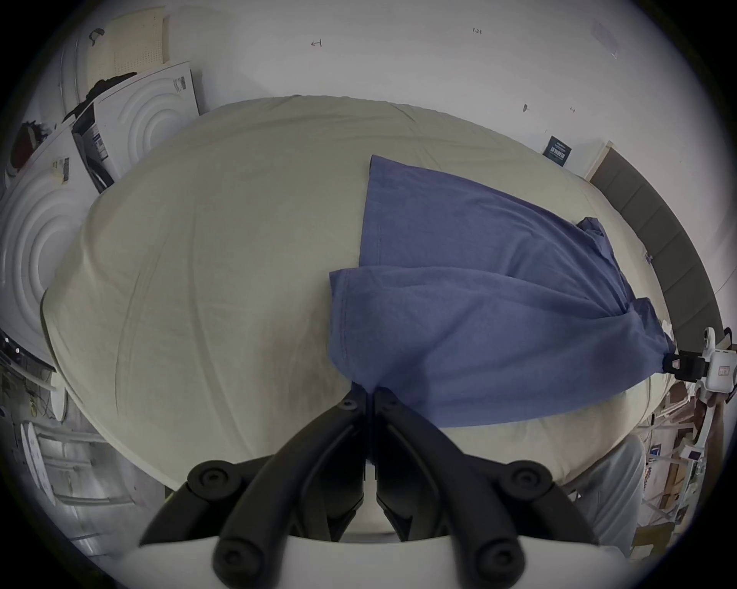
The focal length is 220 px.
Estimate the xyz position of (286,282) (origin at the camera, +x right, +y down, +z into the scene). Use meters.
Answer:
(-0.073, -0.012, 0.186)

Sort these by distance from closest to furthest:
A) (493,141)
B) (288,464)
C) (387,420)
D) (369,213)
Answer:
(288,464)
(387,420)
(369,213)
(493,141)

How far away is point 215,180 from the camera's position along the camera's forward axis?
25.7 centimetres

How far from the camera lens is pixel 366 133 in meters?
0.369

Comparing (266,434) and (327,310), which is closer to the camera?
(266,434)

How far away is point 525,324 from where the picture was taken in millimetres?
178

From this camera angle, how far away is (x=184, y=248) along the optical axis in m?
0.192

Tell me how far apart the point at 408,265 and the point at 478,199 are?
6.95 inches

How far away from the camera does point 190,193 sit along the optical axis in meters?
0.240

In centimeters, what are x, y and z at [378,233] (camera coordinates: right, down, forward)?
(1.0, -6.5, 22.3)

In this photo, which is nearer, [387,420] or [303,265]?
[387,420]

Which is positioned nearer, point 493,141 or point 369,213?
point 369,213

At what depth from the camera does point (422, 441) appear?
62mm

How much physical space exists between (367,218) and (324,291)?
10.2 centimetres

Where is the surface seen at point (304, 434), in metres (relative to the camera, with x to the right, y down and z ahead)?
(-0.023, 0.050, 0.066)

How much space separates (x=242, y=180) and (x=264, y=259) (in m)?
0.167

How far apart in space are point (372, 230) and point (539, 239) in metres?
0.248

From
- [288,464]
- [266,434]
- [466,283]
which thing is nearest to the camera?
[288,464]

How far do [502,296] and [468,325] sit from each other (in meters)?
0.056

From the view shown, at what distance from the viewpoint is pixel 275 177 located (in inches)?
10.36

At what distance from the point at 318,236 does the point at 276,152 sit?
9.15 inches

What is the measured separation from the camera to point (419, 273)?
180 mm

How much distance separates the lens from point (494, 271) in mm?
208
